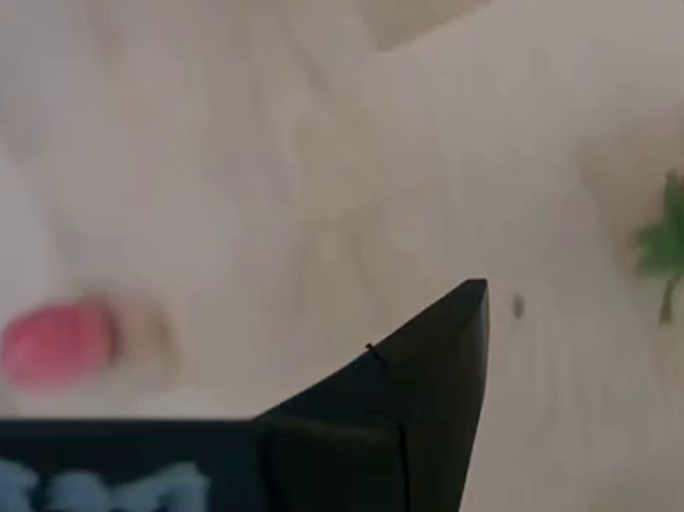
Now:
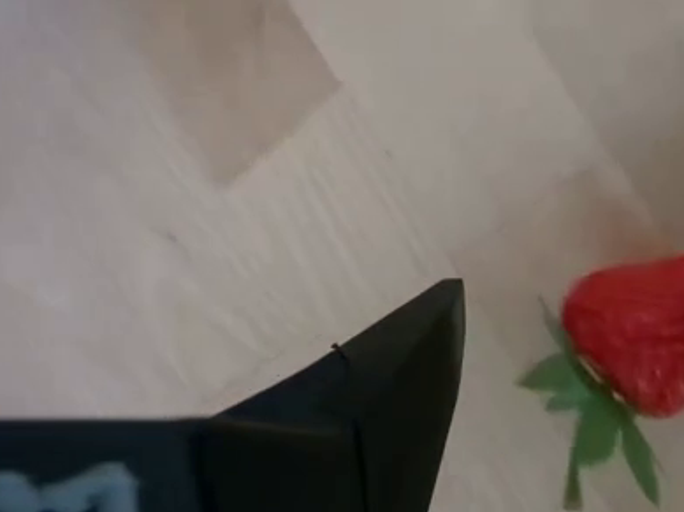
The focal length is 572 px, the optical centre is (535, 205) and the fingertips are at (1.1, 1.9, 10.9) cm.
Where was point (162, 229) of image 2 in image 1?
[313, 73]
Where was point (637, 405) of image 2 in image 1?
out of view
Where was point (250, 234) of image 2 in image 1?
[399, 93]
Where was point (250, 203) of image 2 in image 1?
[404, 68]
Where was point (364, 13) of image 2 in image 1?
out of view
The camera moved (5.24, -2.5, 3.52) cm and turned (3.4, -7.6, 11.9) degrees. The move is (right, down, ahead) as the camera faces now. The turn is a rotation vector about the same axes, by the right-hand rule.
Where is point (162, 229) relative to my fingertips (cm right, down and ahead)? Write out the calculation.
Same point in image 1: (313, 73)
Lens distortion: small
Without the rotation = (313, 73) rotated by (-3.4, 7.6, -11.9) degrees = (380, 151)
Shift in x = 380 − 162 = 218 px
Pixels from centre = 380 − 535 = -155 px
Depth = (focal length × move right − pixels from centre × move ahead) ÷ shift = (572 × 5.24 − (-155) × 3.52) ÷ 218 = (2997.28 − (-545.6)) ÷ 218 = 3542.88 ÷ 218 = 16.3 cm
Right of the camera = (x − centre x) × depth ÷ focal length = (162 − 535) × 16.3 ÷ 572 = -10.6 cm
Down from the camera = (y − centre y) × depth ÷ focal length = (229 − 205) × 16.3 ÷ 572 = 0.7 cm
From the fingertips = (right, down, depth) − fingertips = (-10.6, 0.7, 16.3) − (1.1, 1.9, 10.9) = (-11.7, -1.2, 5.4) cm
Between the fingers? no
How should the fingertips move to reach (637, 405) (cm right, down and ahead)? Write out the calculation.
Same point in image 1: out of view, so can't triangulate
Depth ≈ 10.4 cm
Right of the camera = (x − centre x) × depth ÷ focal length = (637 − 535) × 10.4 ÷ 572 = 1.9 cm
Down from the camera = (y − centre y) × depth ÷ focal length = (405 − 205) × 10.4 ÷ 572 = 3.6 cm
From the fingertips = (right, down, depth) − fingertips = (1.9, 3.6, 10.4) − (1.1, 1.9, 10.9) = (0.8, 1.7, -0.5) cm
Between the fingers? maybe
